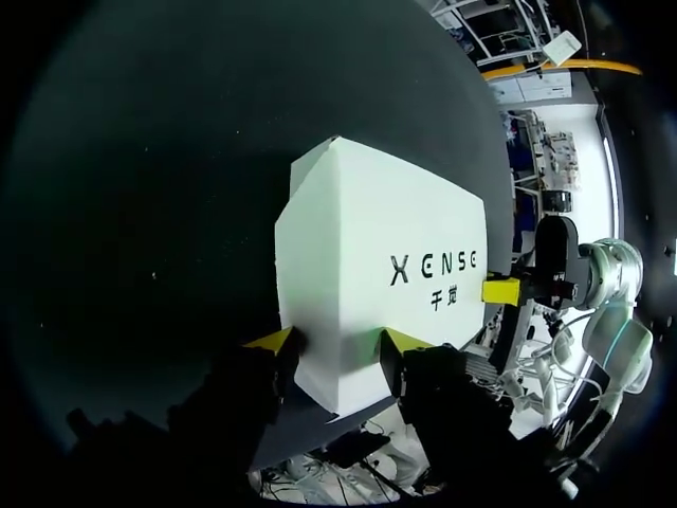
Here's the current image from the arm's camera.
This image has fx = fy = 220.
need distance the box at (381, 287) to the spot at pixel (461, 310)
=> It's about 11.8 centimeters.
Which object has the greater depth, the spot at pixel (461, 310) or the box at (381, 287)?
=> Farther: the spot at pixel (461, 310)
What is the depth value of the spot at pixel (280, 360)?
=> It's about 8.2 centimeters away.
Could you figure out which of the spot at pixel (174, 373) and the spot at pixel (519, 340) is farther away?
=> The more distant is the spot at pixel (519, 340).
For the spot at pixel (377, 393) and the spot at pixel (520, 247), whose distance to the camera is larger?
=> The spot at pixel (520, 247) is further away.
